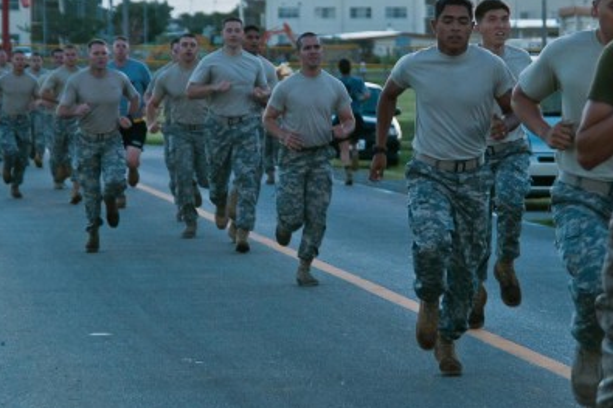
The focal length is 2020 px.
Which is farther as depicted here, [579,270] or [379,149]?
[379,149]

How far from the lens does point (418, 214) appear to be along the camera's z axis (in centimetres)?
1058

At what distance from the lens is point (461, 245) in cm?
1070

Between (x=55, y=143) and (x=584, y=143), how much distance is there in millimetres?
20263

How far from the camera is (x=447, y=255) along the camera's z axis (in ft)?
34.6

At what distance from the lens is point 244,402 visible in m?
9.68

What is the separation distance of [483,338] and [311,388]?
207cm

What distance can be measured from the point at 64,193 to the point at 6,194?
0.78 metres

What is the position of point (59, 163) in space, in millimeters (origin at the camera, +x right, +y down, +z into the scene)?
(-3295, -540, 27026)

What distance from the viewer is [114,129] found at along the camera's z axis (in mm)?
19067

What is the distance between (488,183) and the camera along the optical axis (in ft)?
35.3

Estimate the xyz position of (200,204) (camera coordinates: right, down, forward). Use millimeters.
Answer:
(-1157, 0, 22158)

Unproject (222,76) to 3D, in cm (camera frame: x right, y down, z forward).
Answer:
(-77, -117, 1857)

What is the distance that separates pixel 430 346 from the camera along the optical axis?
1054 cm

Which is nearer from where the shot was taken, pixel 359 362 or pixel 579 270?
pixel 579 270

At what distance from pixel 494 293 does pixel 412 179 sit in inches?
148

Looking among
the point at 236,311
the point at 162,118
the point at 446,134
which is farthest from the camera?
the point at 162,118

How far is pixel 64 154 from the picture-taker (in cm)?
2661

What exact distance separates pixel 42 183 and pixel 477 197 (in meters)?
19.7

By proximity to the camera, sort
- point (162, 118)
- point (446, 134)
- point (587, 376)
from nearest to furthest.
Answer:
point (587, 376)
point (446, 134)
point (162, 118)

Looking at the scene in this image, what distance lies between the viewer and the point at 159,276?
52.2 feet

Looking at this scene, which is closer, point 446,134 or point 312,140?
point 446,134

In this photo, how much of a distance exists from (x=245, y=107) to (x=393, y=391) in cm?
896
